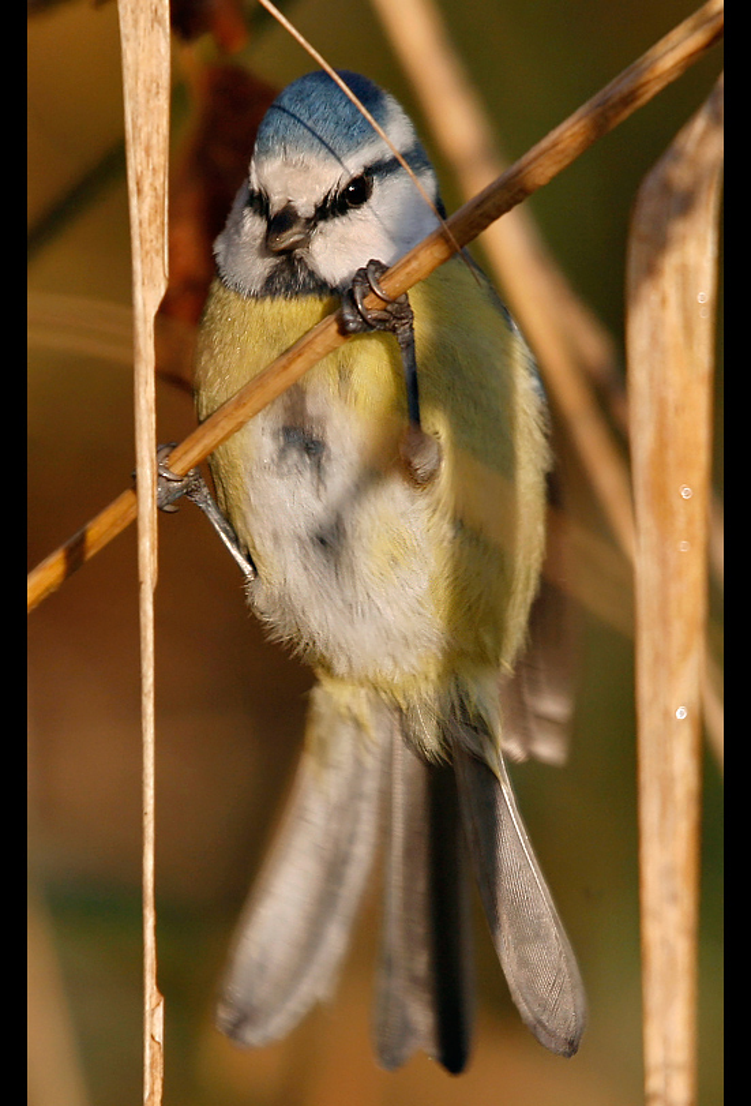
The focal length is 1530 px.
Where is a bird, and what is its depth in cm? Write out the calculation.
Position in the image: (386, 581)
Opposite edges: (338, 77), (434, 1058)
Size in pixels = √((434 − 338)² + (1058 − 77)²) = 986 px
True size ≈ 11.2 cm
Depth = focal length × true size / size in pixels = 1530 × 11.2 / 986 = 17.4 cm
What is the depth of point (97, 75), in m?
0.218
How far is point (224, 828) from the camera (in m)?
0.231
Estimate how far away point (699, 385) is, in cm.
13.7
